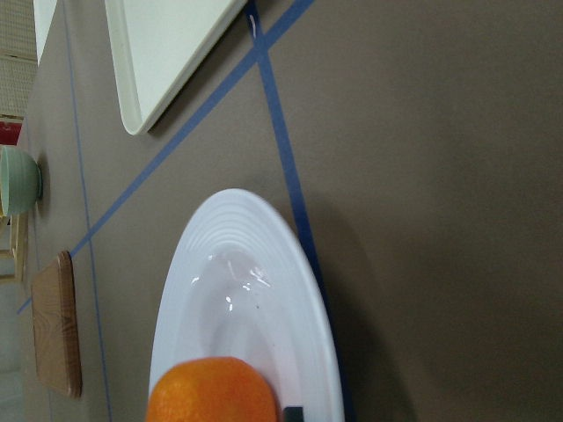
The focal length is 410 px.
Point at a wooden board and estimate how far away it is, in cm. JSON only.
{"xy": [57, 353], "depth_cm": 64.0}
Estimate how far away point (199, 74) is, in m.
0.294
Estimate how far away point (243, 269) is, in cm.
21.8
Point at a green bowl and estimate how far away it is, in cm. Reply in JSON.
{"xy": [20, 173], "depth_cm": 74.4}
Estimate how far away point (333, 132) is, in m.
0.196
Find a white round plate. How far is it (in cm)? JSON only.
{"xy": [241, 294], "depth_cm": 22.5}
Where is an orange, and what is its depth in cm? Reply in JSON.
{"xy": [208, 389], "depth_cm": 18.6}
